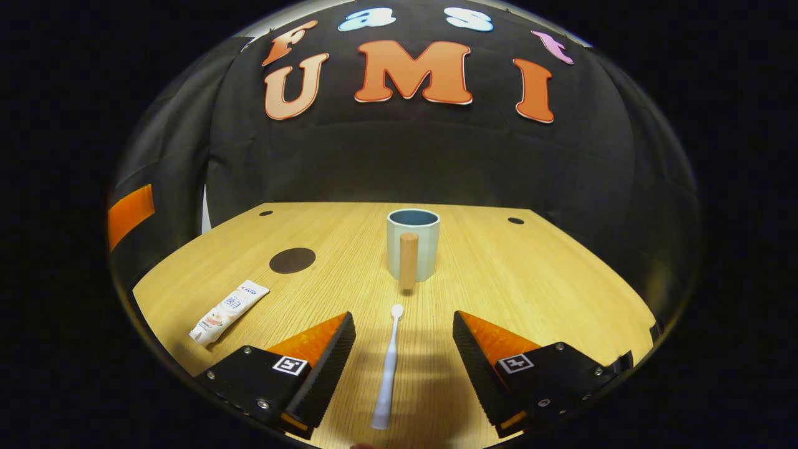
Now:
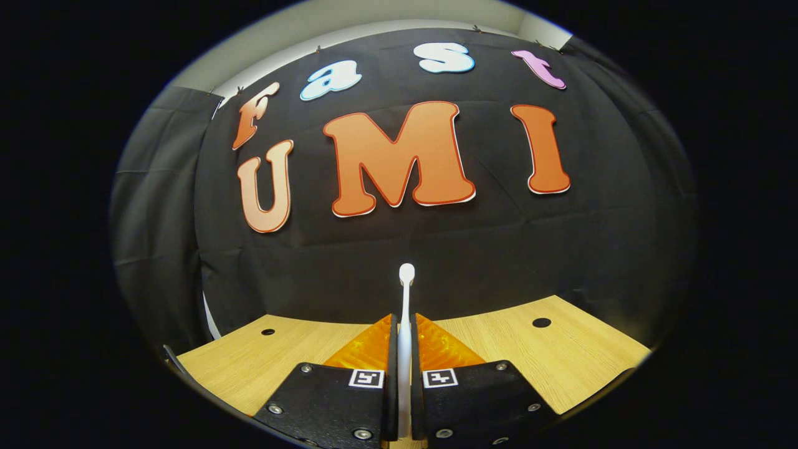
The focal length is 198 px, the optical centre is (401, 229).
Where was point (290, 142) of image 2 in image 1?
[326, 54]
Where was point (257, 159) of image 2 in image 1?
[288, 68]
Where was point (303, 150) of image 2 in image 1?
[335, 60]
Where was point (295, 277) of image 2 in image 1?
[305, 156]
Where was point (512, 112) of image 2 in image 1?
[514, 62]
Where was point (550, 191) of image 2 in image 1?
[535, 118]
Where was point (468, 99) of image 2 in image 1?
[480, 47]
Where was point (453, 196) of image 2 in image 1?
[454, 99]
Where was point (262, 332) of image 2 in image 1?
[260, 214]
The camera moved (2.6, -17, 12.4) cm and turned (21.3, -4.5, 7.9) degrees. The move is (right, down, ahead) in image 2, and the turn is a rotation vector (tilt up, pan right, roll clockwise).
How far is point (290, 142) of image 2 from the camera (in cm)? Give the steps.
Same point in image 1: (326, 54)
Lens distortion: too large to triangulate
Estimated depth ≈ 45.4 cm
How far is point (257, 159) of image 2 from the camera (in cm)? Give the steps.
Same point in image 1: (288, 68)
Lens distortion: too large to triangulate
Estimated depth ≈ 47.7 cm
